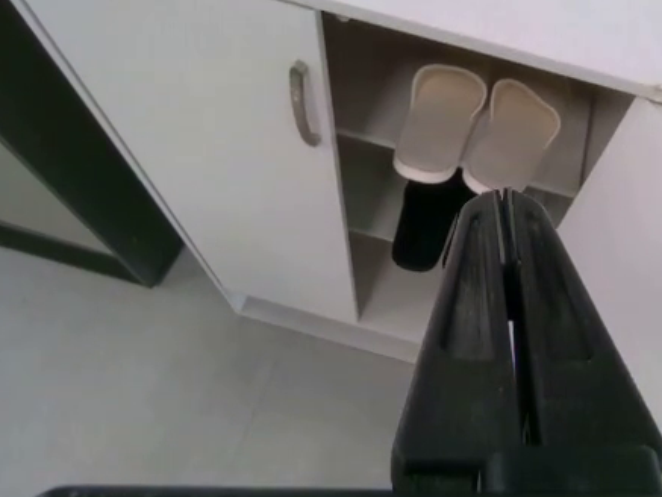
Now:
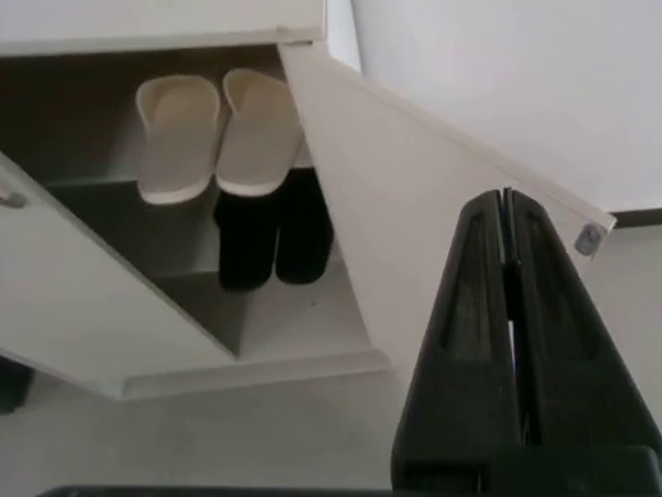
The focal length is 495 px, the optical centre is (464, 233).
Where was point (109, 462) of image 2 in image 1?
[212, 366]
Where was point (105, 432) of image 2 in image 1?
[216, 337]
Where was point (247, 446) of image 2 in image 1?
[331, 401]
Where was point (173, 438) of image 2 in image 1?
[270, 367]
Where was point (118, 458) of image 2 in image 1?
[220, 365]
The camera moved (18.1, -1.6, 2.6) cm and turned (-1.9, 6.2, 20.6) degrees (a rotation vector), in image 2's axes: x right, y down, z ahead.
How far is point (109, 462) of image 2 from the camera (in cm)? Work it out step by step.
In image 1: (212, 366)
Lens distortion: small
With the camera's turn undone = (212, 366) rotated by (1.9, -6.2, -20.6) degrees = (210, 449)
Disparity in x = 210 - 109 = 101 px
Pixels from centre = 210 - 464 = -254 px
Depth = (focal length * move right - pixels from centre * move ahead) / disparity = (495 * 18.1 - (-254) * 2.6) / 101 = (8959.5 - (-660.4)) / 101 = 9619.9 / 101 = 95.2 cm
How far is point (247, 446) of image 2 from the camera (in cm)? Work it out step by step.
In image 1: (331, 401)
Lens distortion: small
With the camera's turn undone = (331, 401) rotated by (1.9, -6.2, -20.6) degrees = (342, 434)
Disparity in x = 342 - 247 = 95 px
Pixels from centre = 342 - 464 = -122 px
Depth = (focal length * move right - pixels from centre * move ahead) / disparity = (495 * 18.1 - (-122) * 2.6) / 95 = (8959.5 - (-317.2)) / 95 = 9276.7 / 95 = 97.6 cm
